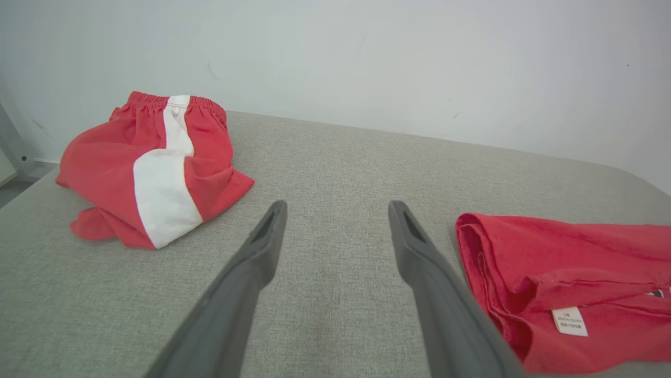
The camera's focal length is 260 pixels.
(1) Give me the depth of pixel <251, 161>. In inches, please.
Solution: ~11.6 in
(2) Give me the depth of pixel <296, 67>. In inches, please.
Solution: ~21.5 in
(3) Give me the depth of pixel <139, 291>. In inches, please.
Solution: ~6.7 in
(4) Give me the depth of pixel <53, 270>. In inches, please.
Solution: ~6.9 in
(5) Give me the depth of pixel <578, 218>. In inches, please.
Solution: ~11.9 in
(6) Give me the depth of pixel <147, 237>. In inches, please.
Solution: ~7.4 in
